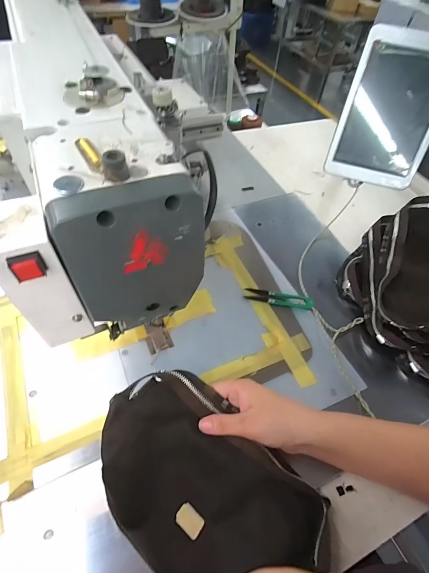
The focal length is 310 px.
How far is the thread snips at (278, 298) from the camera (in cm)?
47.7
